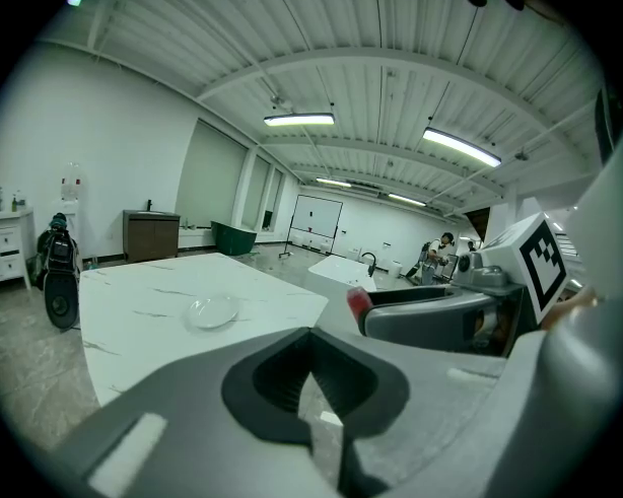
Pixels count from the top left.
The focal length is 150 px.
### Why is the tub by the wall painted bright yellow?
It's dark green, not yellow.

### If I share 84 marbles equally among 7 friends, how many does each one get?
Each friend gets 12 marbles.

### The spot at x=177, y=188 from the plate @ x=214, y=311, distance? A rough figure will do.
Around 10 feet.

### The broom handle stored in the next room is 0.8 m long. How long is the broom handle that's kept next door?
The broom handle is 0.8 m long.

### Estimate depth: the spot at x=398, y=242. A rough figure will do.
Around 16 feet.

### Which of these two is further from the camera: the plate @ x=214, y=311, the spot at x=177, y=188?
The spot at x=177, y=188.

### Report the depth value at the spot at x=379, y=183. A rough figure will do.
Around 13 feet.

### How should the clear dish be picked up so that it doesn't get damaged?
Grip it gently by the rim and lift it slowly, keeping it level.

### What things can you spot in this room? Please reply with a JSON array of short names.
["white table", "clear plate", "green tub", "brown cabinet", "whiteboard", "backpack", "ceiling lights", "black and white marker", "gripper", "person"]

